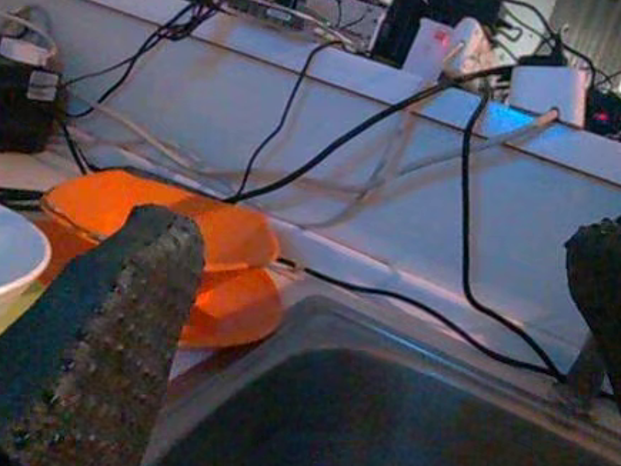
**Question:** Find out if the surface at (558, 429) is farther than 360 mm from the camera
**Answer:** Yes.

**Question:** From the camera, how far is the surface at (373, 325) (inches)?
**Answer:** Roughly 21.3 in from the viewpoint.

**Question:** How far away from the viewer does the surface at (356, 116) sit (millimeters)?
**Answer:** About 578 mm from the camera.

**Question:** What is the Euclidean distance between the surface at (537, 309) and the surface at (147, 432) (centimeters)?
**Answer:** About 51.8 cm, straight-line.

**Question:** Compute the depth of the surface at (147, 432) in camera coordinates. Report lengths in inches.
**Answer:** Looks like 3.1 in.

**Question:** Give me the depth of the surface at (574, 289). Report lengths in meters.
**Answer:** I'd estimate 0.101 m.

